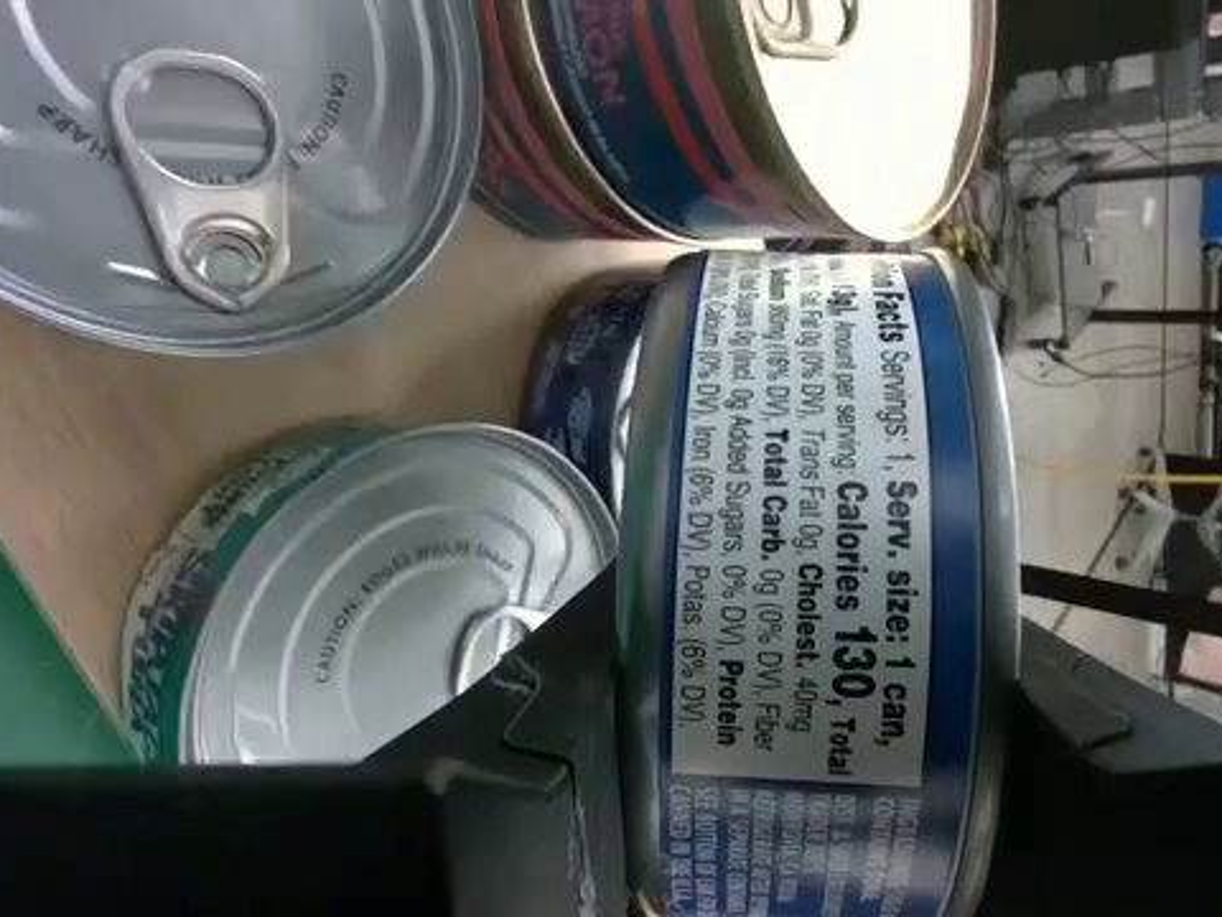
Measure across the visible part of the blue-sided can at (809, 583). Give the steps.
Actual size ≈ 3.6 cm
Opposite edges: (619, 583), (1017, 583)
Size in the image = 1017 - 619 = 398 px
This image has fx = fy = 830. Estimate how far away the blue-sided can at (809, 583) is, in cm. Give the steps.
Distance = focal length × actual size / size in the image = 830 × 3.6 / 398 = 7.5 cm
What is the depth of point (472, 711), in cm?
6.5
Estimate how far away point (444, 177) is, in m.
0.134
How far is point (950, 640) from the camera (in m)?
0.074
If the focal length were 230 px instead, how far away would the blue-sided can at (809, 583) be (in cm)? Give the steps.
Distance = focal length × actual size / size in the image = 230 × 3.6 / 398 = 2.1 cm
